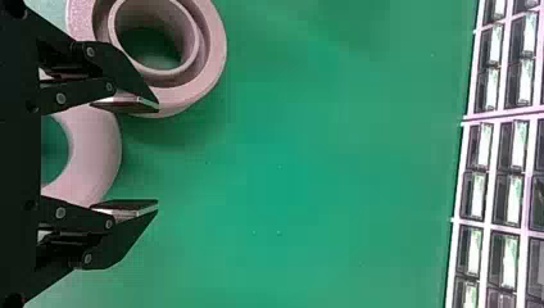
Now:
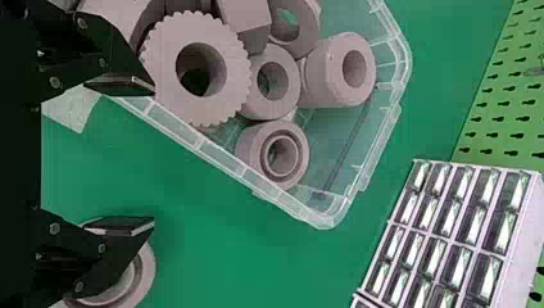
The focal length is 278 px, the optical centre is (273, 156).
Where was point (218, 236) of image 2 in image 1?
[289, 35]
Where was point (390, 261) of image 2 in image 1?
[498, 63]
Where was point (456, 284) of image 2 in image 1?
out of view
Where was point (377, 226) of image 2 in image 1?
[464, 37]
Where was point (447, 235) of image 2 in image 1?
out of view
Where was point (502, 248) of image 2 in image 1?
out of view
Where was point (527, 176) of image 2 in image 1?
out of view
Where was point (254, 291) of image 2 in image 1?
[353, 114]
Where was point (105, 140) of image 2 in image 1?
out of view
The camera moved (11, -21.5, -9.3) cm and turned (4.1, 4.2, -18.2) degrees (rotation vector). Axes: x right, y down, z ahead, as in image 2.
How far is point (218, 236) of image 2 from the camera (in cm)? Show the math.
Match in image 1: (289, 35)
Lens distortion: small
Without the rotation = (289, 35) rotated by (-4.1, -4.2, 18.2) degrees = (301, 66)
Parallax in y = 66 - 236 = -170 px
Pixels from centre = 66 - 156 = -90 px
Depth = (focal length · move down - pixels from centre · move ahead) / parallax = (278 · (-21.5) - (-90) · (-9.3)) / (-170) = (-5977 - 837) / (-170) = -6814 / (-170) = 40.1 cm
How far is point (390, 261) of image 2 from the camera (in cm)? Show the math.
Match in image 1: (498, 63)
Lens distortion: small
Without the rotation = (498, 63) rotated by (-4.1, -4.2, 18.2) degrees = (477, 155)
Parallax in y = 155 - 261 = -106 px
Pixels from centre = 155 - 156 = -1 px
Depth = (focal length · move down - pixels from centre · move ahead) / parallax = (278 · (-21.5) - (-1) · (-9.3)) / (-106) = (-5977 - 9.3) / (-106) = -5986.3 / (-106) = 56.5 cm
